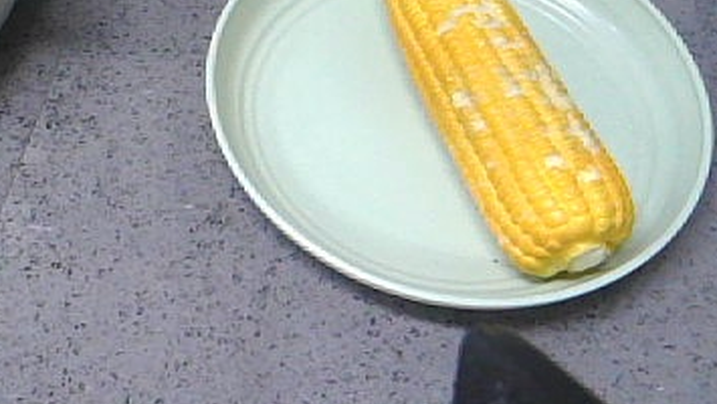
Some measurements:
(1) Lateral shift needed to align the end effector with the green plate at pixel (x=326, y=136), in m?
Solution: 0.048 to the right
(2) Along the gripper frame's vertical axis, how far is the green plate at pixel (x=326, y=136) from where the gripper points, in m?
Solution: 0.070 down
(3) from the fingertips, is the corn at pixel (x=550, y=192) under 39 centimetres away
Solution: Yep
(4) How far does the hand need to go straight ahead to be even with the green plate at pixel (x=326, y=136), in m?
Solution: 0.277
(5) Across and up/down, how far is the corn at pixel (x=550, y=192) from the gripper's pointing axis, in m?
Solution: 0.116 to the right, 0.066 down
